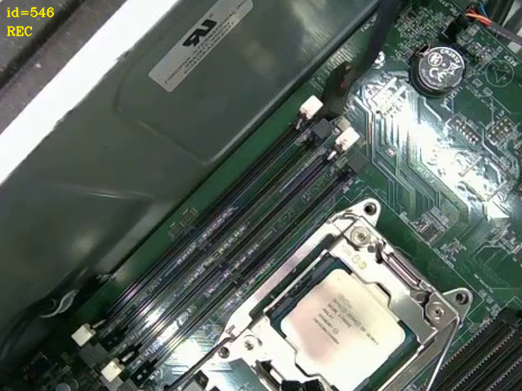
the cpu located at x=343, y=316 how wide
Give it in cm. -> 4.4
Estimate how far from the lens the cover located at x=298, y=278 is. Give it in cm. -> 19.5
